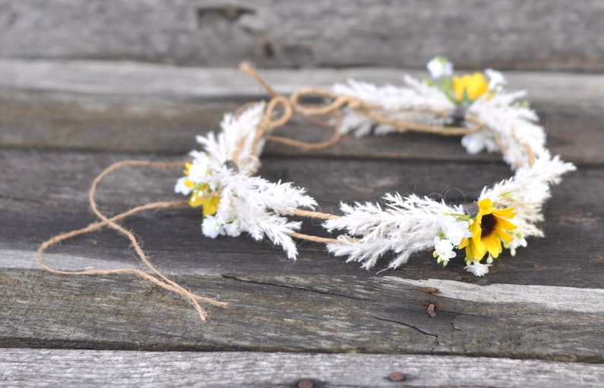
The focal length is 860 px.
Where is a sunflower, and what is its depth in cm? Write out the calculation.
Pixel: (487, 231)
Endpoints: (468, 262), (506, 207)
Apparent span = sqrt((506 - 468)^2 + (262 - 207)^2) = 67 px
Actual span ≈ 3.7 cm
Distance = focal length * actual span / apparent span = 860 * 3.7 / 67 = 47.5 cm
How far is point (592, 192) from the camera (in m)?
0.571
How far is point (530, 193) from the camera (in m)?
0.486
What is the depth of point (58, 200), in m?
0.570
